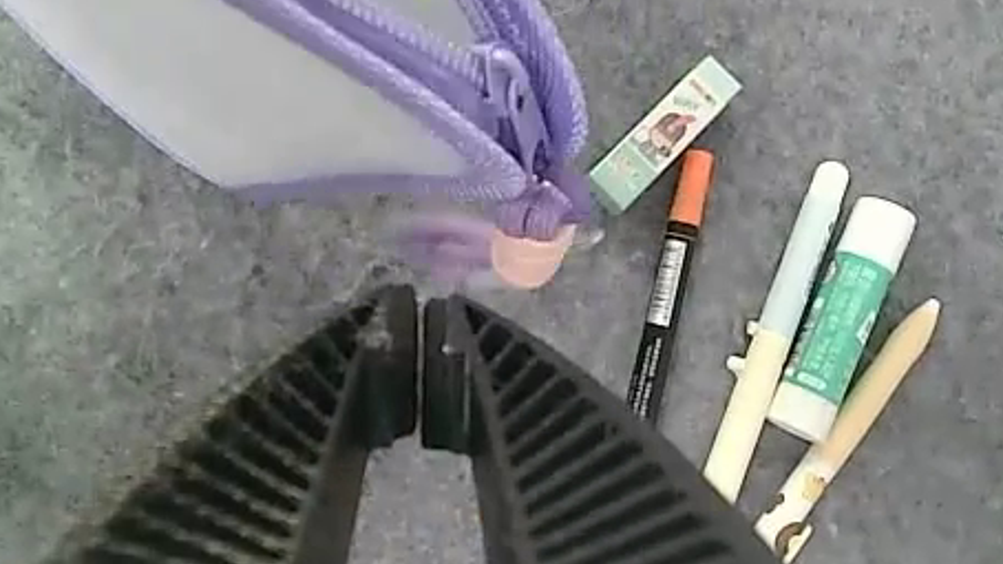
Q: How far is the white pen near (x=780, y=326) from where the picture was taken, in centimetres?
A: 32.7 cm.
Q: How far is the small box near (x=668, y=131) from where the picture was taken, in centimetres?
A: 33.9 cm.
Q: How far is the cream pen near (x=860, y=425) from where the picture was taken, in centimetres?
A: 32.6 cm.
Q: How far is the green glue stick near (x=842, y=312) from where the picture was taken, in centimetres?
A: 32.4 cm.
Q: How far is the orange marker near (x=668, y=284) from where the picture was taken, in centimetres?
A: 32.9 cm.
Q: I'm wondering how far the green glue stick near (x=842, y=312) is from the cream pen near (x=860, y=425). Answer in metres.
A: 0.037 m.
